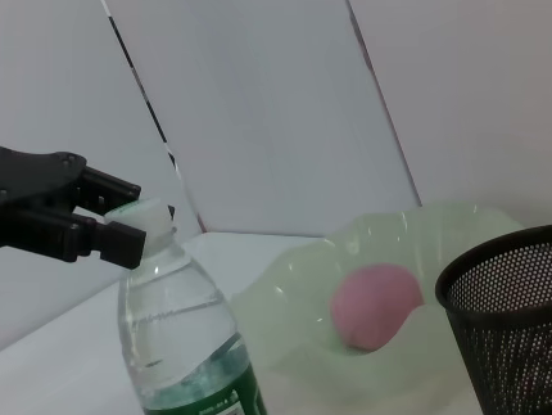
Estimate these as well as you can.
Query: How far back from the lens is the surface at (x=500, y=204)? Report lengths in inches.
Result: 23.7 in.
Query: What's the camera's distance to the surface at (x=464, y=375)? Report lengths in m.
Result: Around 0.476 m.
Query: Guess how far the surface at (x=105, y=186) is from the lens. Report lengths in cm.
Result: Its depth is about 40.5 cm.
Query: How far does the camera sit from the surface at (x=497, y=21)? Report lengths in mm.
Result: I'd say 525 mm.
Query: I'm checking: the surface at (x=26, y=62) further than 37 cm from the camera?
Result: yes
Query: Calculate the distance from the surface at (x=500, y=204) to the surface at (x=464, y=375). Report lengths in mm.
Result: It's about 173 mm.
